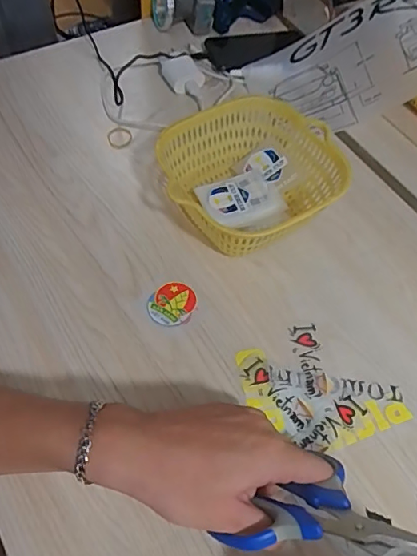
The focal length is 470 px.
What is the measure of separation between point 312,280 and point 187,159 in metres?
0.18

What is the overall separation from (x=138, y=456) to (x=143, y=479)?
1.4cm

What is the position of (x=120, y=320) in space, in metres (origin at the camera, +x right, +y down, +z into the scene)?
(-0.085, 0.043, 0.446)

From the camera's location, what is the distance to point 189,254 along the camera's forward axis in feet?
1.60

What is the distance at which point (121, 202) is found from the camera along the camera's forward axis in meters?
0.52

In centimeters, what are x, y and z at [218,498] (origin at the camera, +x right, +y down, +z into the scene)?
(0.6, 13.6, 27.6)

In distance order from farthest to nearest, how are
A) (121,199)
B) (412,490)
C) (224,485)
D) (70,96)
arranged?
(70,96), (121,199), (412,490), (224,485)

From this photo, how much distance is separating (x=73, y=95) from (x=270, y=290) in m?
0.35

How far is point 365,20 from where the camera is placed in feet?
2.05

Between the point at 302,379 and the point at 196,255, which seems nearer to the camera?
the point at 302,379

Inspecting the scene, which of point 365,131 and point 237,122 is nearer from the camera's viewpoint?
point 237,122

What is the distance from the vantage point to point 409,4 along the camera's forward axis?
0.64 metres

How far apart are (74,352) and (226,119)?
0.975 ft

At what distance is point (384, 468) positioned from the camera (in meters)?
0.39

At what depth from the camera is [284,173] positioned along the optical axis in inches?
20.78

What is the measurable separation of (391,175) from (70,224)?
377 millimetres

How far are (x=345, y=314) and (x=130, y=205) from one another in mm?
252

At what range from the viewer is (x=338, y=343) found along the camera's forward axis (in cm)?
45.0

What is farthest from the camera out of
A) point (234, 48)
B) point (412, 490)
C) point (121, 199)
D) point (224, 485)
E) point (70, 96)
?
point (234, 48)

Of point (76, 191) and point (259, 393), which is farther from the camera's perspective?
point (76, 191)

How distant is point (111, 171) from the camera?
1.798ft

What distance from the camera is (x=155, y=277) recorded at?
0.47 meters

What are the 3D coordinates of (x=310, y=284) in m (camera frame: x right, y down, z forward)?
(0.102, 0.009, 0.484)
